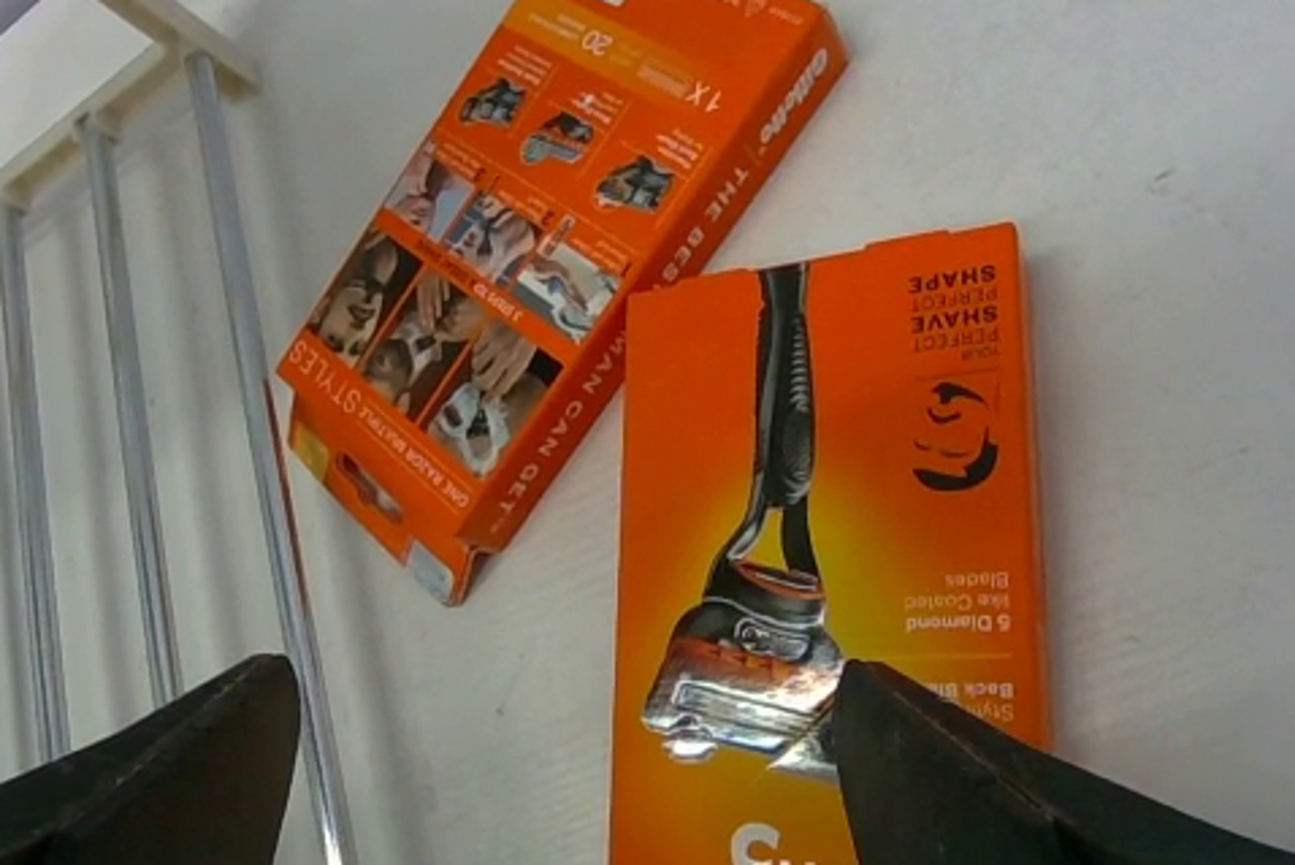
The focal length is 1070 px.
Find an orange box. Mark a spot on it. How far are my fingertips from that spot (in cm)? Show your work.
Where the fingertips would meet: pixel (545, 665), depth ≈ 14.9 cm
Orange box: pixel (846, 513), depth ≈ 24.8 cm
Forward = object depth − fingertip depth = 24.8 − 14.9 = 9.9 cm
Right of the fingertips ≈ 6.8 cm
Down from the fingertips ≈ -2.3 cm
Total distance = √(forward² + right² + down²) = √(9.9² + 6.8² + (-2.3)²) = 12.2 cm
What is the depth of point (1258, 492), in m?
0.229
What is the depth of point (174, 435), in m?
0.404
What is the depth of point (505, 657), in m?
0.314
